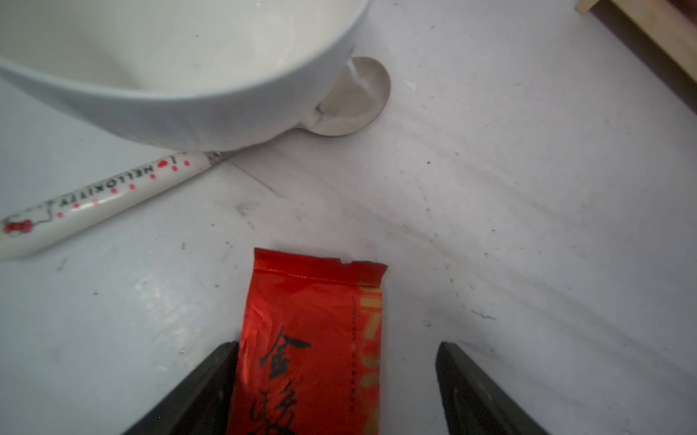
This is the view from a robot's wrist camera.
<question>How much farther from the viewer is the spot at pixel (x=401, y=99) than the spot at pixel (x=485, y=366)?</question>
<answer>1.0 in</answer>
<question>what is distance of the spot at pixel (x=469, y=112) to the camera</question>
<answer>5.8 in</answer>
<question>Need depth of the spot at pixel (x=267, y=220) from the camera.</question>
<answer>4.4 in</answer>
<question>Is the spot at pixel (x=155, y=306) more distant from the camera than 9 in?</question>
<answer>no</answer>
